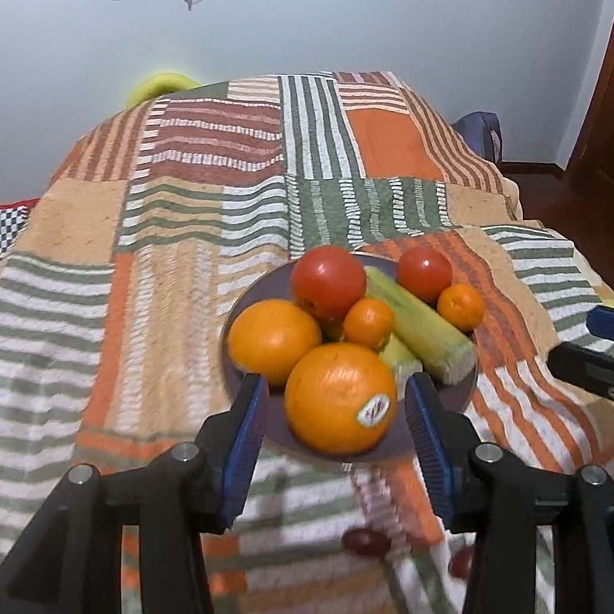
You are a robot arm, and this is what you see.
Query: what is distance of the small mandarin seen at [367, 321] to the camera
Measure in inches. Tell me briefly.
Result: The depth of the small mandarin seen at [367, 321] is 8.8in.
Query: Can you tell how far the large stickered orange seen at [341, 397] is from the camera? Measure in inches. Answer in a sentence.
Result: The camera sees the large stickered orange seen at [341, 397] at a depth of 7.5in.
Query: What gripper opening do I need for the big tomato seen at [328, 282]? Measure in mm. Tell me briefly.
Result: Measured across, the big tomato seen at [328, 282] comes to 46mm.
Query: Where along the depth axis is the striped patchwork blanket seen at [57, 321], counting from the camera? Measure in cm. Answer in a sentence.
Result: Measured from the camera, the striped patchwork blanket seen at [57, 321] is 25.4cm away.
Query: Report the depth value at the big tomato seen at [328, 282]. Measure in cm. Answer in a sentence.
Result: The z-distance from the camera to the big tomato seen at [328, 282] is 23.1cm.
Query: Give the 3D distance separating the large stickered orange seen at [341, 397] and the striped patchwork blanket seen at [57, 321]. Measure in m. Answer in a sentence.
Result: The distance of the large stickered orange seen at [341, 397] from the striped patchwork blanket seen at [57, 321] is about 0.260m.
